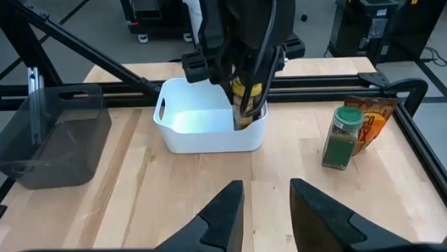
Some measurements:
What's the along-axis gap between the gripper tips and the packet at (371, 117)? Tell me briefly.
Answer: 33.4cm or so.
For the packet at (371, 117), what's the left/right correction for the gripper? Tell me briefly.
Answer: Around 20.5cm right.
